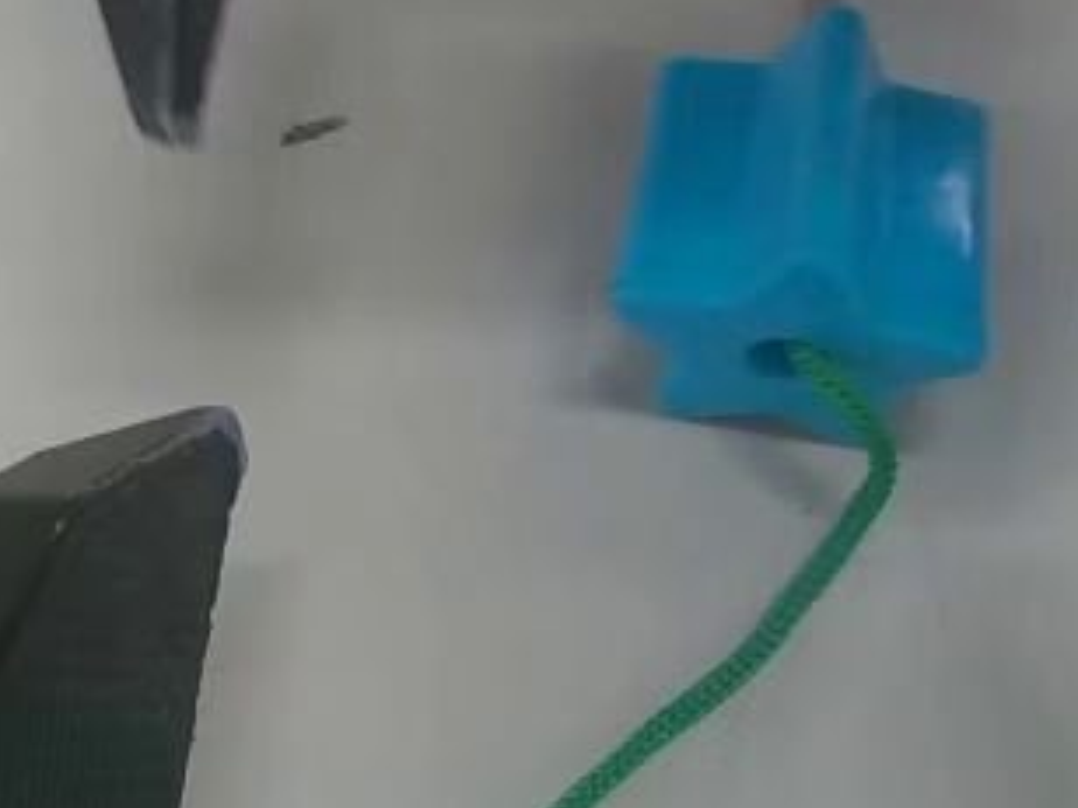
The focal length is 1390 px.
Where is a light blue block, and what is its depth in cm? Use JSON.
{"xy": [810, 201], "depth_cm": 11.4}
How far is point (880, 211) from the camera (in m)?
0.120
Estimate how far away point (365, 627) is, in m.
0.120
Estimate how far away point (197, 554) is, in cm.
9.0
